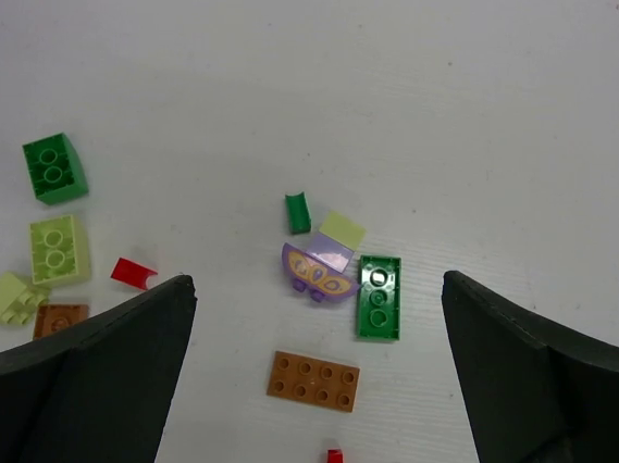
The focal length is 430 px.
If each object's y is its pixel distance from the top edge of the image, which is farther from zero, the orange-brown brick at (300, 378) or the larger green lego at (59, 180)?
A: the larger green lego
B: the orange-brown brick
B
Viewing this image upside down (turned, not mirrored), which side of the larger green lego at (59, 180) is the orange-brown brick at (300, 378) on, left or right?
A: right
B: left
B
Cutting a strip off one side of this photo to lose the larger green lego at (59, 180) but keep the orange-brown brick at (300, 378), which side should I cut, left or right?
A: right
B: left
B
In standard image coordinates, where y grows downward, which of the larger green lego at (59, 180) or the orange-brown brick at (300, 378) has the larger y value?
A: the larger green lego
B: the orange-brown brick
B
